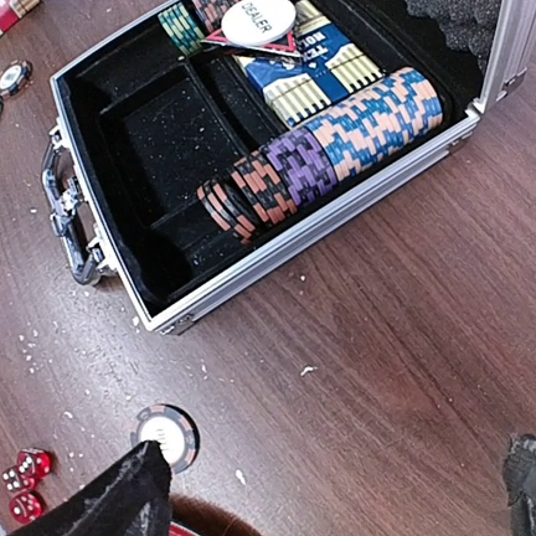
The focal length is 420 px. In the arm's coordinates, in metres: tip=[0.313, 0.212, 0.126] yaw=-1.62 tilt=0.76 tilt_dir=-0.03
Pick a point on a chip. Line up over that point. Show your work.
Chip: pixel (164, 424)
Where the gripper would land: (342, 427)
Offset right in the image: about -0.095 m
Offset up in the image: about -0.004 m
Image right, in the arm's axes = (cos(yaw), sin(yaw)) = (cos(-1.62), sin(-1.62)) = (-0.049, -0.999)
Image up, in the arm's axes = (-sin(yaw), cos(yaw)) = (0.999, -0.049)
Move = offset right * image right + offset up * image up = -0.095 * (-0.049, -0.999) + (-0.004) * (0.999, -0.049) = (0.001, 0.095) m
New position = tip + move = (0.313, 0.212) + (0.001, 0.095) = (0.314, 0.307) m
Distance to move = sqrt(0.001^2 + 0.095^2) = 0.095 m
Lined up before moving (within 0.02 m)? 0.095 >= 0.02, so no
